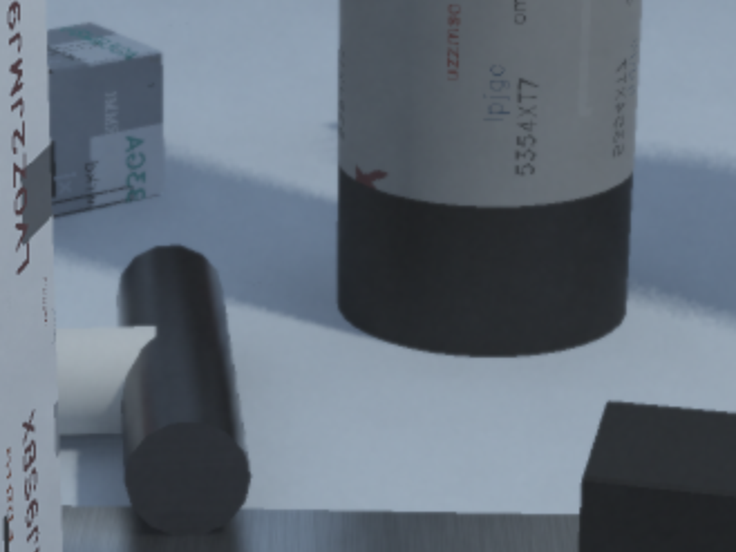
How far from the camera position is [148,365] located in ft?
1.881

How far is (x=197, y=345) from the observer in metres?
0.581

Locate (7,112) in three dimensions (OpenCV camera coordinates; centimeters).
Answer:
(-4.7, -2.1, 33.4)

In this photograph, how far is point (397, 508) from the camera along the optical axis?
56.4cm

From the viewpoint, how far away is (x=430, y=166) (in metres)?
0.632

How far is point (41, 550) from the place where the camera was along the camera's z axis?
364mm

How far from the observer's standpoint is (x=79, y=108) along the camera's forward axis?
0.734 m

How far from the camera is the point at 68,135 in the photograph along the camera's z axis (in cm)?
73.4

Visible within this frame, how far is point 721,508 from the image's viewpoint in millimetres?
473

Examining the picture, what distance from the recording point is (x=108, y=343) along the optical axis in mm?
585
